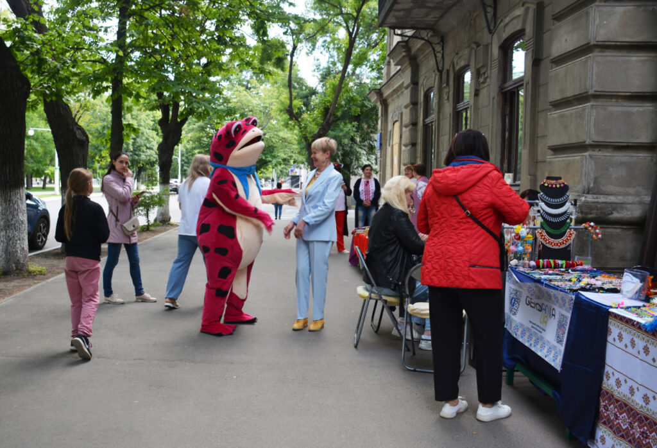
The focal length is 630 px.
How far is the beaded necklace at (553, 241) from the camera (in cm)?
519.5
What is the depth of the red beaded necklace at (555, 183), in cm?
532.8
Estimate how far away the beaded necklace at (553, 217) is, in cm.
524.4
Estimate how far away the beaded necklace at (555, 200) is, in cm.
526.2
